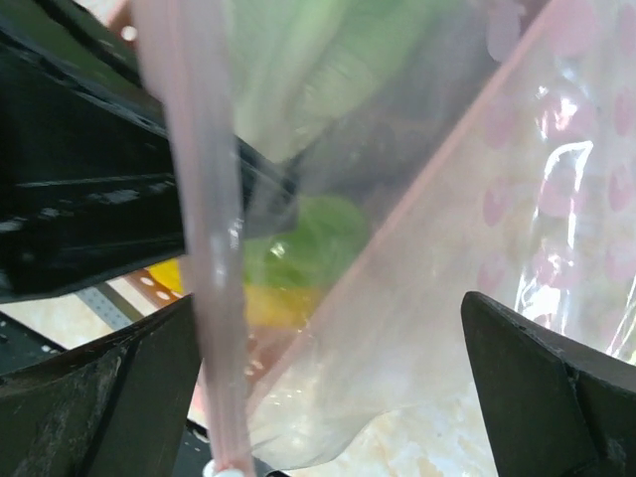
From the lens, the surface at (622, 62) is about 0.264 meters away.
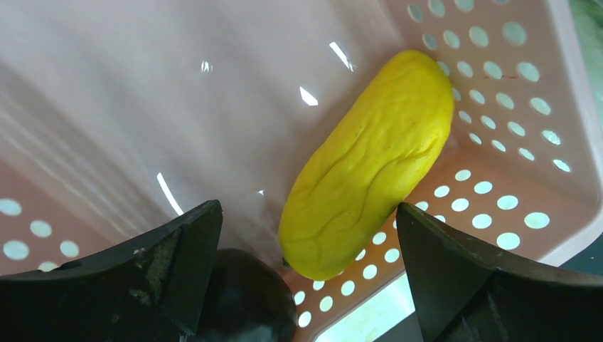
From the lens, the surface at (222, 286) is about 0.141 meters away.
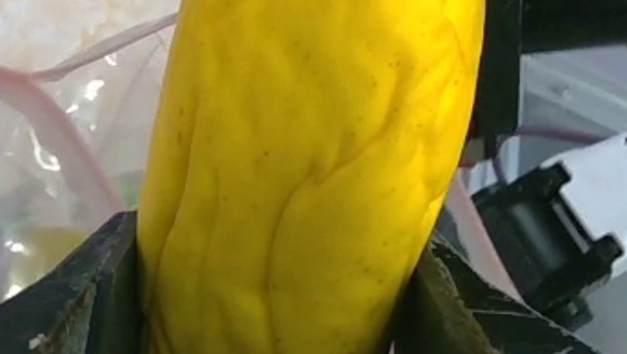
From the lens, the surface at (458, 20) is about 0.103 meters away.
